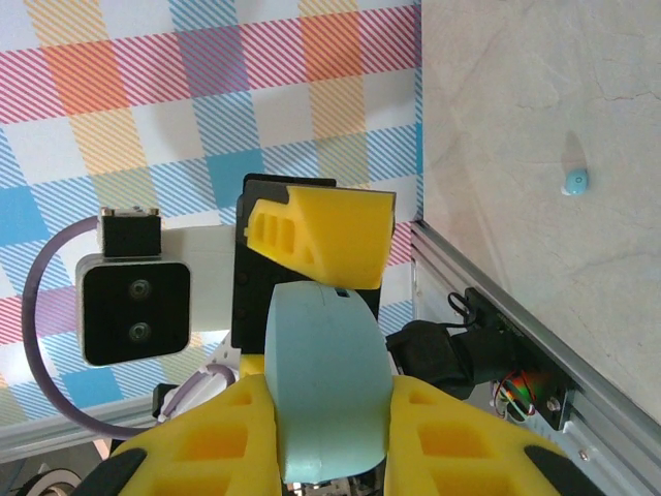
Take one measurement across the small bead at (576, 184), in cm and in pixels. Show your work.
Physical size ~ 2.1 cm
Edges: (576, 168), (576, 194)
Size in the image = 194 - 168 = 26 px
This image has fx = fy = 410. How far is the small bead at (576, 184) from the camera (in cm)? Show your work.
Depth = focal length * physical size / size in the image = 410 * 2.1 / 26 = 33.1 cm
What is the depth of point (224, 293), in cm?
19.5
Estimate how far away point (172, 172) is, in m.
0.633
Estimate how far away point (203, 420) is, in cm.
7.2
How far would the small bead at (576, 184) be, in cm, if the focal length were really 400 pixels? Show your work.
Depth = focal length * physical size / size in the image = 400 * 2.1 / 26 = 32.3 cm
